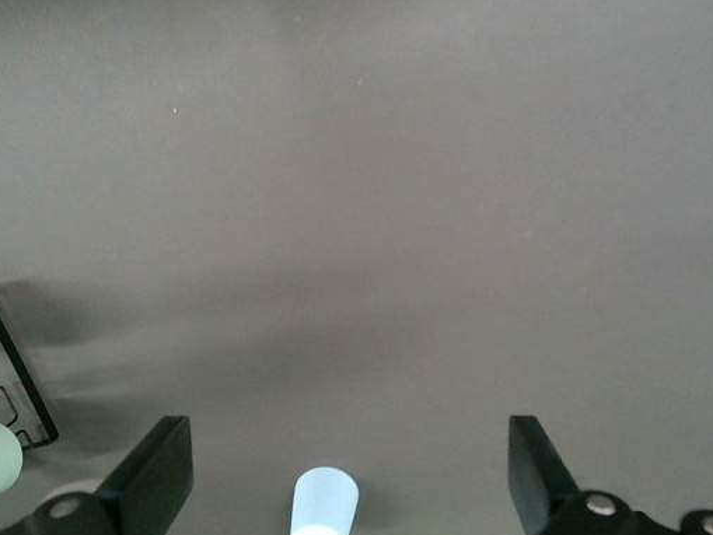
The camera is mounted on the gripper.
(1) Which of these two is further from the camera: the spot at pixel (448, 455), the spot at pixel (443, 214)?
Solution: That would be the spot at pixel (448, 455).
(2) I need the actual distance from the holder at pixel (7, 370) to the blue cup at pixel (324, 518), not the on-screen one.
Solution: It's about 39.4 centimeters.
(3) At what distance from the camera does the holder at pixel (7, 370) appear?
Solution: The camera is 62.8 centimeters from the holder at pixel (7, 370).
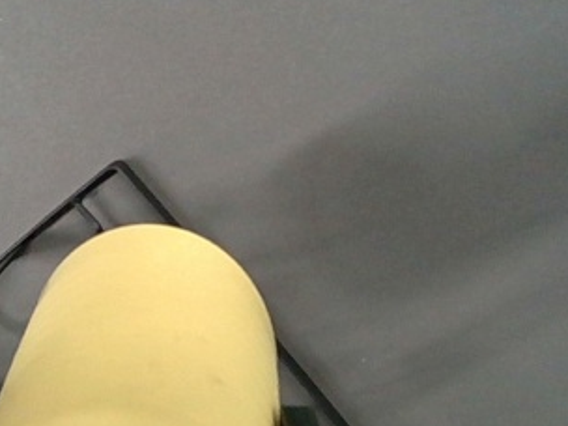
(4) Which of these two is further from the camera: the yellow cup at pixel (133, 398), the spot at pixel (533, 113)?
Solution: That would be the spot at pixel (533, 113).
(5) I need the actual distance from the yellow cup at pixel (133, 398) to the spot at pixel (286, 208), not the on-screen one.
Solution: It's about 20.3 centimeters.
(6) At what distance from the camera does the spot at pixel (154, 283) appear?
Solution: The camera is 16.7 centimeters from the spot at pixel (154, 283).
